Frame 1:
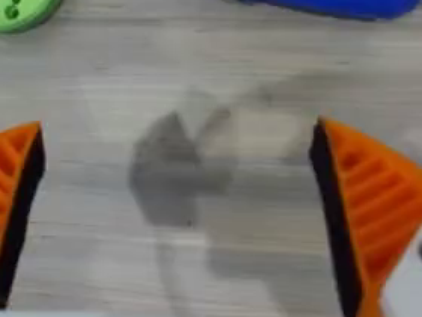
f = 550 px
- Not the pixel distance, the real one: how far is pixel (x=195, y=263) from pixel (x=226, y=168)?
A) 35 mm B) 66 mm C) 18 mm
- B)
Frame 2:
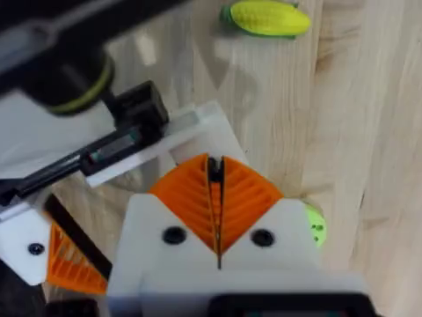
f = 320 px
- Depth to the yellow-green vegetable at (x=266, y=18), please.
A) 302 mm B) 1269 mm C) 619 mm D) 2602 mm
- A)
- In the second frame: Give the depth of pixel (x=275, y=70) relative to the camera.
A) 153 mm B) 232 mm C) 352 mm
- C)
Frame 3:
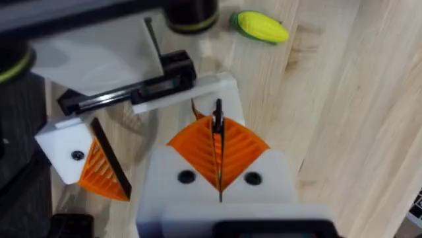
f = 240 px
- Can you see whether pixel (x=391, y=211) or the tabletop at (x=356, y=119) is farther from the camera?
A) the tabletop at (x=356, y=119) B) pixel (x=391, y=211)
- B)
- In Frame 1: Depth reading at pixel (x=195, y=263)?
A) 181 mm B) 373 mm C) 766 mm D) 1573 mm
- B)
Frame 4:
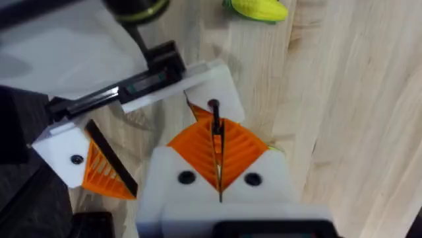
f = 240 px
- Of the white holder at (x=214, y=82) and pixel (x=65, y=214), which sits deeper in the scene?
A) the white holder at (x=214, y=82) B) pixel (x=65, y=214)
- B)
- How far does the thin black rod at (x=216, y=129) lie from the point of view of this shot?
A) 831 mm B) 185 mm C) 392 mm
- B)
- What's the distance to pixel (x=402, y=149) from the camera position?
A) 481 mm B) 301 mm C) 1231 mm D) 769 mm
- A)
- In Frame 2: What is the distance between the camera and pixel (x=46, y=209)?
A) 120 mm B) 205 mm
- B)
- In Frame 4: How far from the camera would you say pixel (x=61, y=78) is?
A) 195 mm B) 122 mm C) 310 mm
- B)
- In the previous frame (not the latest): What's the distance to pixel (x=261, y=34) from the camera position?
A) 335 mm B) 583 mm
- A)
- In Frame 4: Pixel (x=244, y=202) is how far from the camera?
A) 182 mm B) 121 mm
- B)
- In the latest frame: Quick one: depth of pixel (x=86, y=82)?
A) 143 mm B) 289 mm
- A)
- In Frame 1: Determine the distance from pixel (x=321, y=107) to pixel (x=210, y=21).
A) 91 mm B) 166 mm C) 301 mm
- A)
